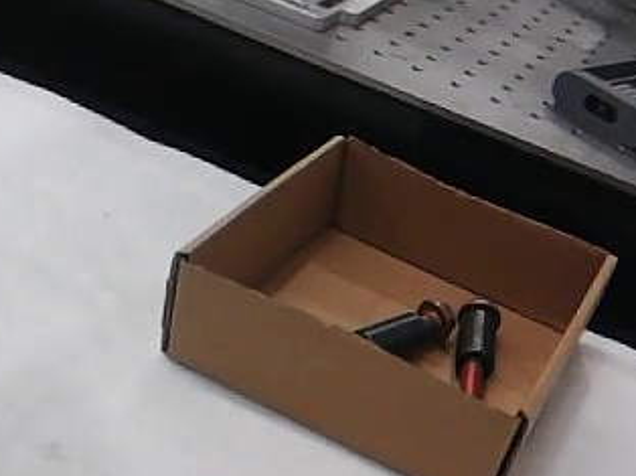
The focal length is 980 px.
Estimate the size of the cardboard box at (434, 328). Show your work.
Real size ≈ 15.2 cm
Opposite edges: (222, 222), (552, 387)
Size in pixels = √((552 − 222)² + (387 − 222)²) = 369 px
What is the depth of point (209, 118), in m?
0.60
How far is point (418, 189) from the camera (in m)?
0.50
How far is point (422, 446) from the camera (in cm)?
37.9
